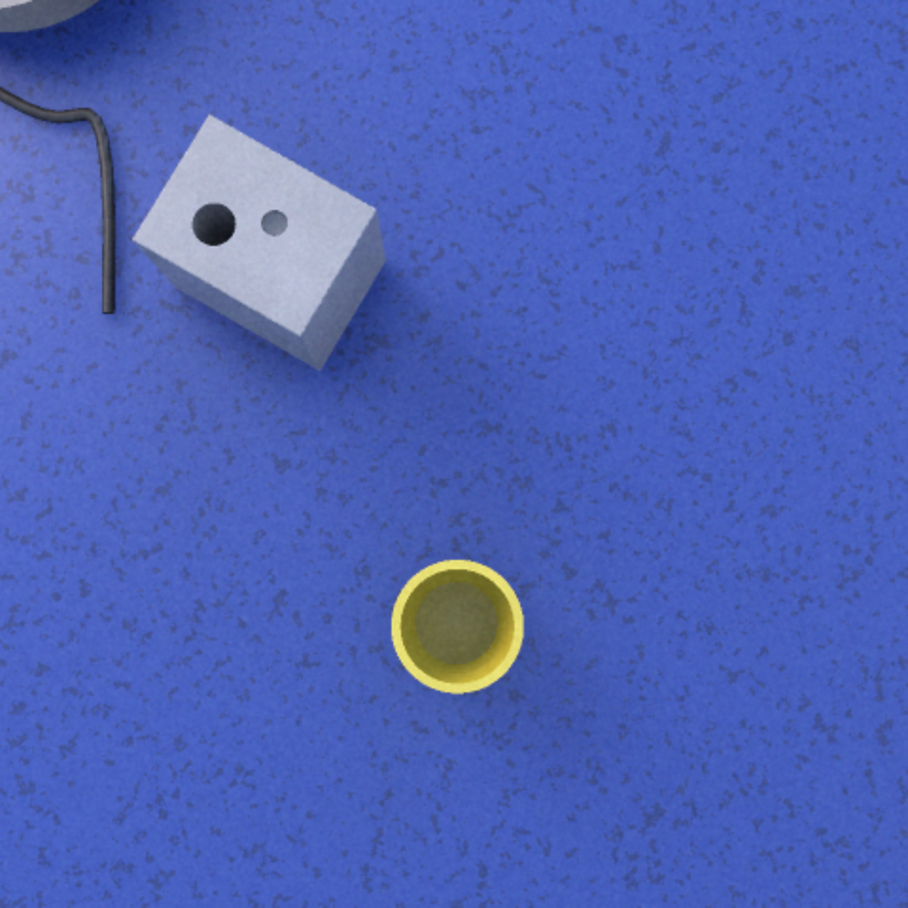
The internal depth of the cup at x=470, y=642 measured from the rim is 0.041 metres.
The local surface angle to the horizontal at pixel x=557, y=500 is 0°.
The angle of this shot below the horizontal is 84°.
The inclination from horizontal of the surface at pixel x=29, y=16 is 82°.
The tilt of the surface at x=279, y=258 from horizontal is 0°.
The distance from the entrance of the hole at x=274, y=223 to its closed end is 0.004 metres.
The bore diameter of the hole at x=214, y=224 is 0.016 metres.
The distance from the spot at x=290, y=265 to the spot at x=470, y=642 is 0.169 metres.
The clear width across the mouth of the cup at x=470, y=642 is 0.043 metres.
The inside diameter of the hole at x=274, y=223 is 0.010 metres.
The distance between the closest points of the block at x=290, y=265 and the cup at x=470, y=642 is 0.093 metres.
